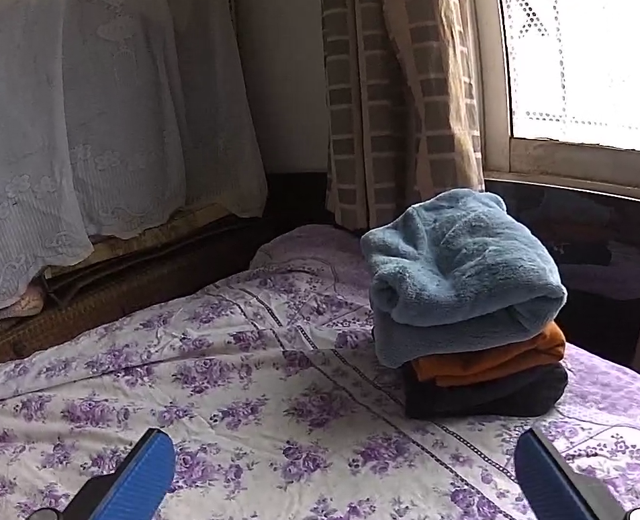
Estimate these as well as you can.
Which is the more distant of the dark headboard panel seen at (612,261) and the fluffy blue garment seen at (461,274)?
the dark headboard panel
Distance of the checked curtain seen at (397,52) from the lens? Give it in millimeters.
approximately 619 mm
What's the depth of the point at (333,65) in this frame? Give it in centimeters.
approximately 66.5 cm
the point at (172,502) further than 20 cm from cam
yes
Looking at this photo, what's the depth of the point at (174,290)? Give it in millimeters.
approximately 847 mm
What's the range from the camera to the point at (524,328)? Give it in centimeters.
approximately 33.7 cm
